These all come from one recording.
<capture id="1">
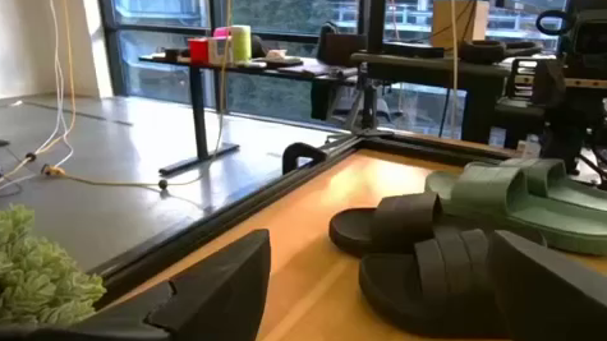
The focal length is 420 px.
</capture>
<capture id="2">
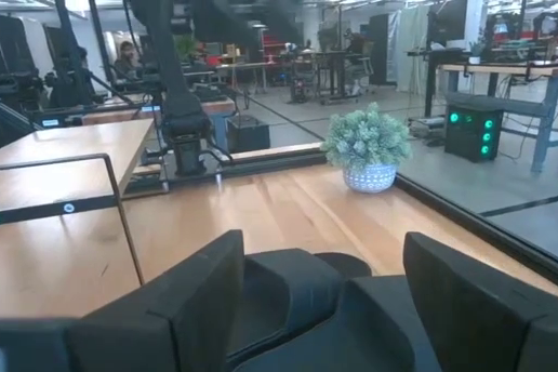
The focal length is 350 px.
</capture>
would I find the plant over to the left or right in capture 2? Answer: right
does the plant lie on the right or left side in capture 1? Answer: left
